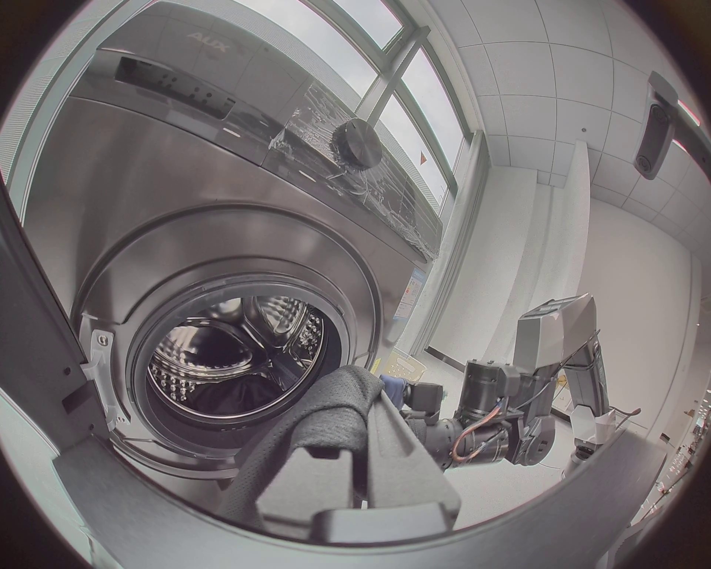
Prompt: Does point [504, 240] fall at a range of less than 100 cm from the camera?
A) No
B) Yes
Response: A) No

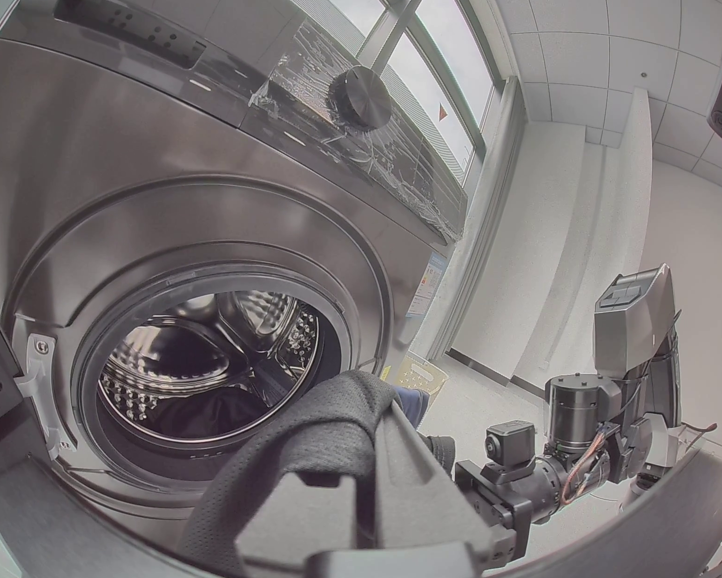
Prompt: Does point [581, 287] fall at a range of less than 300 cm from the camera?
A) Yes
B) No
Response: A) Yes

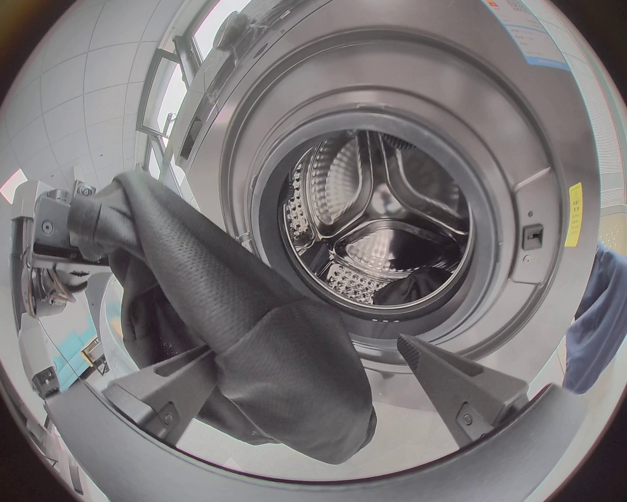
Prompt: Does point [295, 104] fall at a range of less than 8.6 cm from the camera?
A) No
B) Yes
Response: A) No

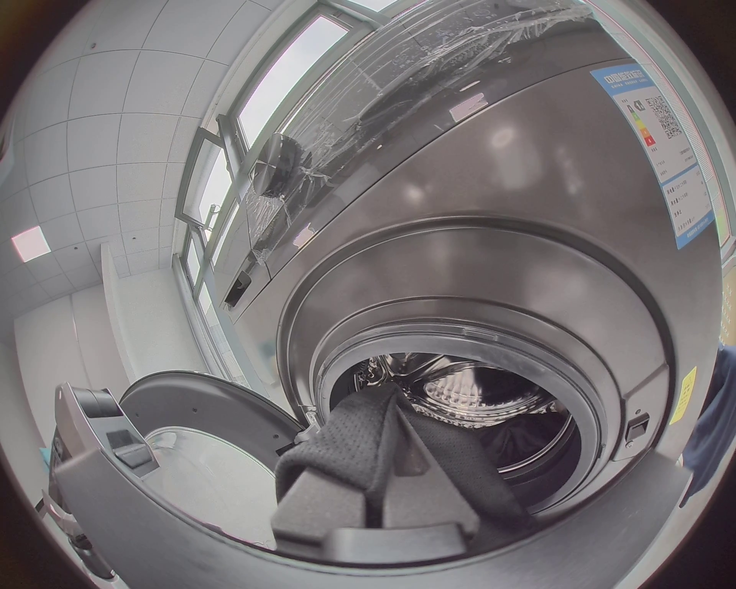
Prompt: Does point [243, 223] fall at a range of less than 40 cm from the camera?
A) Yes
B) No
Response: A) Yes

